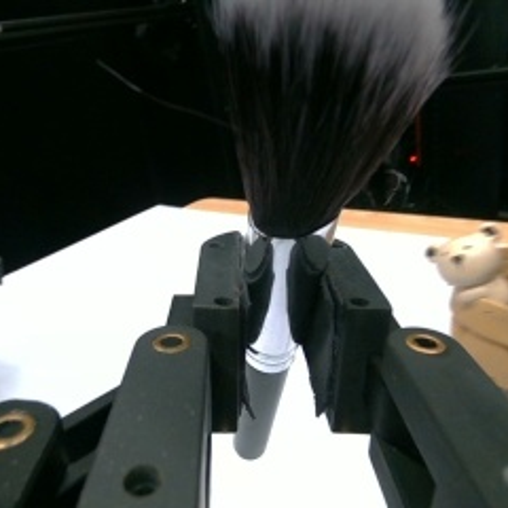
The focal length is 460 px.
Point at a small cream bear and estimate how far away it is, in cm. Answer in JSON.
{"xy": [464, 259], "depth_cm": 20.4}
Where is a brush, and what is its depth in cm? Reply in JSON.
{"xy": [310, 134], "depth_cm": 7.0}
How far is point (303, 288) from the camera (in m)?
0.09
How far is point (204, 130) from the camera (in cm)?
165.5
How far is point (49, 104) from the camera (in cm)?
126.0
